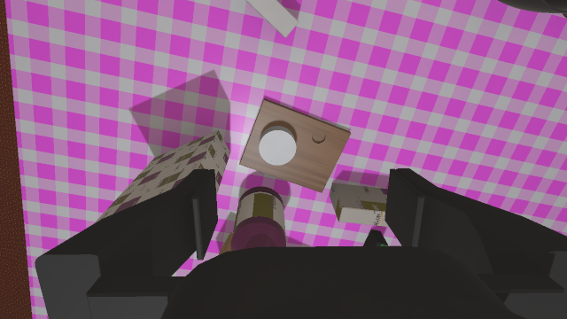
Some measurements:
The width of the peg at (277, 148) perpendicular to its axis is 41 millimetres.
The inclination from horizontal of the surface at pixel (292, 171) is 0 deg.
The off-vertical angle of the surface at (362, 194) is 0 deg.
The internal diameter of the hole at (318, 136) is 16 millimetres.
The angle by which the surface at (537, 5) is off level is 86 deg.
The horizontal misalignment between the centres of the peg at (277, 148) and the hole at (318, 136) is 48 millimetres.
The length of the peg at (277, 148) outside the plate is 17 millimetres.
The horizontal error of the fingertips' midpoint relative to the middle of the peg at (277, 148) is 55 millimetres.
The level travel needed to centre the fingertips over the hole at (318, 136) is 63 millimetres.
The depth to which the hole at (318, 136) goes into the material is 4 millimetres.
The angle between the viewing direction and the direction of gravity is 22 deg.
